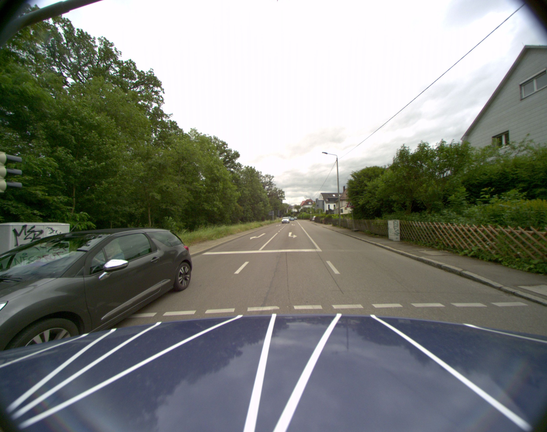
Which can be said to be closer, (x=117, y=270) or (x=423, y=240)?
(x=117, y=270)

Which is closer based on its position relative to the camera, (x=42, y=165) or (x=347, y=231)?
(x=42, y=165)

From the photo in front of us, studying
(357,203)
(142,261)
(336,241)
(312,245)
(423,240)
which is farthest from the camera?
(357,203)

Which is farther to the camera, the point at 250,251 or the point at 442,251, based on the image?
the point at 250,251

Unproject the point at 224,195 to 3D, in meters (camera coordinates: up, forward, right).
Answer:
(3.46, 29.74, -7.80)

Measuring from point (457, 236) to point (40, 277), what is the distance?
433 inches

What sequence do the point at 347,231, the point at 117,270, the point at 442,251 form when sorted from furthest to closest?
the point at 347,231 → the point at 442,251 → the point at 117,270

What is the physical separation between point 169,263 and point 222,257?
15.7ft

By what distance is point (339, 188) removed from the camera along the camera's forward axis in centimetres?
2303

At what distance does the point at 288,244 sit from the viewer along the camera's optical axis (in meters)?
11.5

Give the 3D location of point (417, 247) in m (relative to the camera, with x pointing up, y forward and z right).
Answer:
(-1.35, 8.72, 6.47)

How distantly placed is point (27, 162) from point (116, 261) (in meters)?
8.15

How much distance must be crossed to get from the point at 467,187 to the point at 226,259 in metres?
12.4

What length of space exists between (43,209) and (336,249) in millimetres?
13434

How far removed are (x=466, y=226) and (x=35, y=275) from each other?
1141 cm

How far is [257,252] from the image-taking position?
9492 mm

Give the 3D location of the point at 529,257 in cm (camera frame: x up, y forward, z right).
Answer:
(-98, 474, 629)

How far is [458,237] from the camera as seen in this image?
671 centimetres

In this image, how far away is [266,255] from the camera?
839 centimetres

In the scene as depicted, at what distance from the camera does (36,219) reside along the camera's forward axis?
796 cm

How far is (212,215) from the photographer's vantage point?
33.3m

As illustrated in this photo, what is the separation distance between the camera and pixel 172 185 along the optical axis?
15.7 meters

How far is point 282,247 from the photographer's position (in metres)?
10.3
